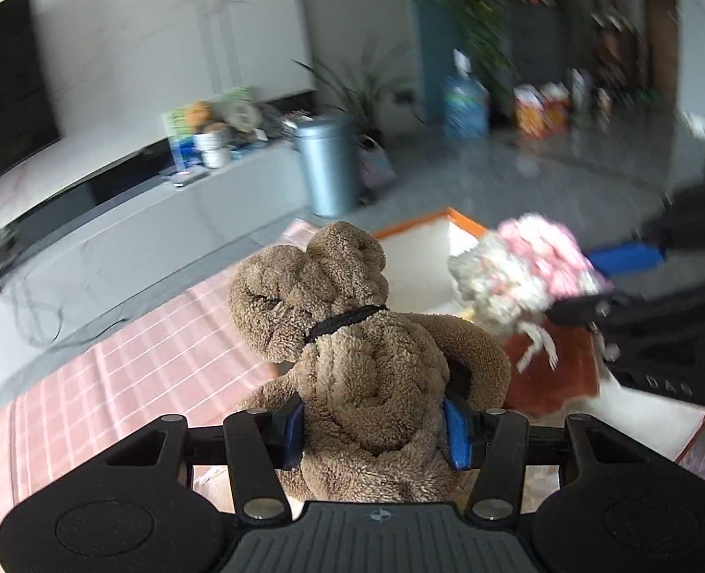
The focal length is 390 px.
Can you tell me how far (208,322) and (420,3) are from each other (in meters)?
2.32

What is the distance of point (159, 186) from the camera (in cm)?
146.4

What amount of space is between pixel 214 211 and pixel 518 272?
148.1cm

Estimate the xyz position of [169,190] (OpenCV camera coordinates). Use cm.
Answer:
(-73.5, -38.7, 139.5)

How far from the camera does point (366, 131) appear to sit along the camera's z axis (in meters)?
1.80

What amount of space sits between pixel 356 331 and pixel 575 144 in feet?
8.45

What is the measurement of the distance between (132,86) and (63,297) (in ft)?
2.90

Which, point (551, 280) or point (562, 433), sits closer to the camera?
point (562, 433)

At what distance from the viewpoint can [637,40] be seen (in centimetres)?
304.5

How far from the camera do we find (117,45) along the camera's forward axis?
1.14 meters

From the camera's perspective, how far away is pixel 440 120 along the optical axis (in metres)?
2.34

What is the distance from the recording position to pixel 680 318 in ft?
0.32

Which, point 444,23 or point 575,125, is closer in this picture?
point 444,23

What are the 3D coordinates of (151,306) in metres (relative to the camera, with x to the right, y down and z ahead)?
(-0.769, 0.069, 1.335)

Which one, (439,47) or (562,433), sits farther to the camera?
(439,47)

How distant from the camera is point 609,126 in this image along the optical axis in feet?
7.86

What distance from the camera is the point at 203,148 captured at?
1461 millimetres

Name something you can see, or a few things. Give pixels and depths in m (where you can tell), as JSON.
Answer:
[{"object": "grey metal bin", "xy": [326, 163], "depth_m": 1.478}, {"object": "pink checked tablecloth", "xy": [133, 372], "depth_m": 0.406}, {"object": "long grey TV cabinet", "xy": [143, 226], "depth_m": 1.315}, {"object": "box", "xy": [430, 247], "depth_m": 0.375}, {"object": "water bottle", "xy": [464, 106]}, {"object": "orange-brown cloth", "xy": [550, 377]}]
